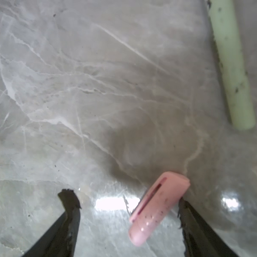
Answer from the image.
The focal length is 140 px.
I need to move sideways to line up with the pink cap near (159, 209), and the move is 0.9 in to the right.
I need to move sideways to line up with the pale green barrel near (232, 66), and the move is 2.2 in to the right.
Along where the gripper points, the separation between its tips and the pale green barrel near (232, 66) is 0.7 in.
